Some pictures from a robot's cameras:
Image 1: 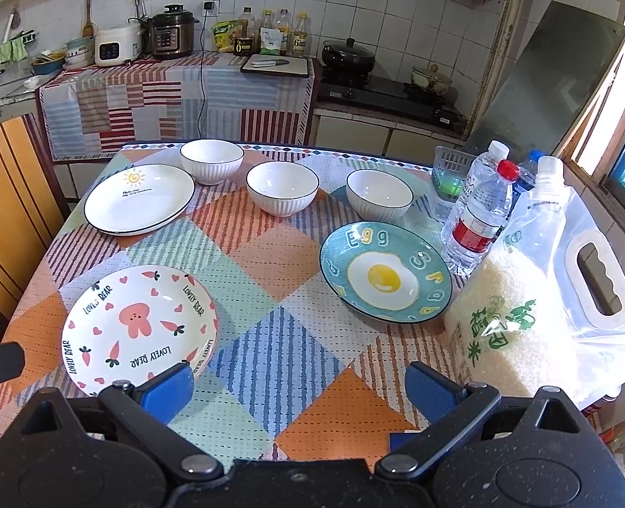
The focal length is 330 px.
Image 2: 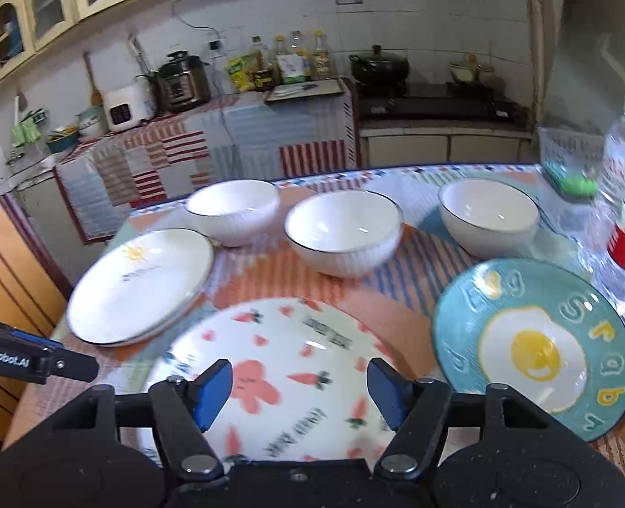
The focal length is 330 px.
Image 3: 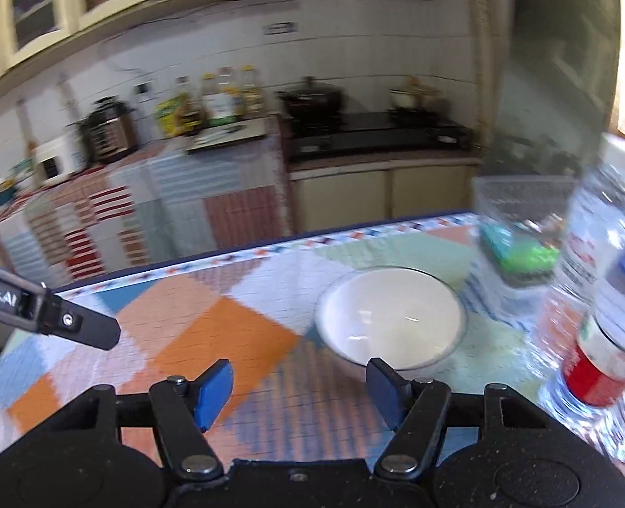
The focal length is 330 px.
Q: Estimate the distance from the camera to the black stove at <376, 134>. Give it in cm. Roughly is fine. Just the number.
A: 117
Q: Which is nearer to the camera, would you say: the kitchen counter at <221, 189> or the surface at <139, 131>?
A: kitchen counter at <221, 189>
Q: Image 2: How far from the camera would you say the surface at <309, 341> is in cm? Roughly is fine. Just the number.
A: 28
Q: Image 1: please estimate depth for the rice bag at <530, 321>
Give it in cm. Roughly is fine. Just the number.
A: 28
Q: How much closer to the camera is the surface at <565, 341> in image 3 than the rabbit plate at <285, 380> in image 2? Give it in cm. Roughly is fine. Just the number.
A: 7
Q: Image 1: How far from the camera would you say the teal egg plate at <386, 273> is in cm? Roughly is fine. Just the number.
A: 50
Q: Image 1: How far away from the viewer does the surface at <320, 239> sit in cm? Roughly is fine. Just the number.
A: 55
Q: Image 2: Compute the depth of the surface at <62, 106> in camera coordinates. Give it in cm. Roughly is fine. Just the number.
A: 142
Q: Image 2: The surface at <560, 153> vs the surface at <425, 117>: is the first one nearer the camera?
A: yes
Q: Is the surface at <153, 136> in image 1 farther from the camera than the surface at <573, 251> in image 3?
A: yes
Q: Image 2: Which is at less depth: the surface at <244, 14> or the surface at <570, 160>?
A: surface at <570, 160>
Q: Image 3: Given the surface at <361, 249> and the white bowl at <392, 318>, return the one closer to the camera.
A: white bowl at <392, 318>
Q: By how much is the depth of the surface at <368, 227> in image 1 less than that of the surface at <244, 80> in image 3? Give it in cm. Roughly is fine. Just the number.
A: 77
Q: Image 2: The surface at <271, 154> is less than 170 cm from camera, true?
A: yes
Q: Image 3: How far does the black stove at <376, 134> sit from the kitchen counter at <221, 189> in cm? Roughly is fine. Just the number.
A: 58
